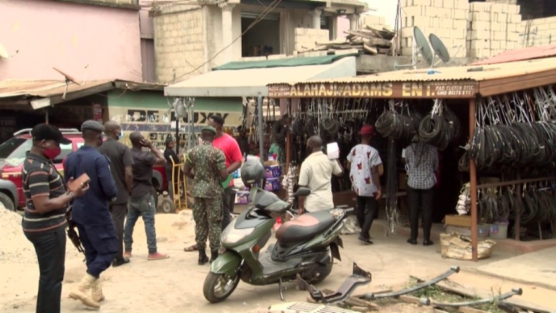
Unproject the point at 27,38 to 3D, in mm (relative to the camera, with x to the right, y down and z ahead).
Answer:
(-7804, -3689, 18734)

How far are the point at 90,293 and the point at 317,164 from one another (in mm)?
3170

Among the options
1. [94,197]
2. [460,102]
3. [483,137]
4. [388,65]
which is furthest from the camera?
[388,65]

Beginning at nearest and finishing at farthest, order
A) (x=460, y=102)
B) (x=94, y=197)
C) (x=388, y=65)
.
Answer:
(x=94, y=197) → (x=460, y=102) → (x=388, y=65)

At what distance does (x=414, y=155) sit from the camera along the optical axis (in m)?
8.12

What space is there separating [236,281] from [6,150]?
781cm

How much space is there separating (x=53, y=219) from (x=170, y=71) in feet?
55.2

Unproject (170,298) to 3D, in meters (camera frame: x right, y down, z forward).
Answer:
(-1.10, 1.45, 6.16)

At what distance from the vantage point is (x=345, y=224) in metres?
9.27

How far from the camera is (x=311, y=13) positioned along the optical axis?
22719mm

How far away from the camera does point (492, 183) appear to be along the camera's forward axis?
7629 mm

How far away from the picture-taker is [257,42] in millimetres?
24359

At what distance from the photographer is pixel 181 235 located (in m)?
9.52

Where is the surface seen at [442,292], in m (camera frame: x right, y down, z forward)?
(1.61, 1.33, 5.88)

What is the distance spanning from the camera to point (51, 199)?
4.93 m

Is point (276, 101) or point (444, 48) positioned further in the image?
point (276, 101)

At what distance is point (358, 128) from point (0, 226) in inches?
223

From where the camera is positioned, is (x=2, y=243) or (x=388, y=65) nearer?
(x=2, y=243)

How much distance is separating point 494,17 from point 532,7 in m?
11.2

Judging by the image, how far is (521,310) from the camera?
17.2ft

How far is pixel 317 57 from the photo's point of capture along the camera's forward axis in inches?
487

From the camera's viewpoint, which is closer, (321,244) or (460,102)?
(321,244)

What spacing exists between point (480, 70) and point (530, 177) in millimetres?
1609
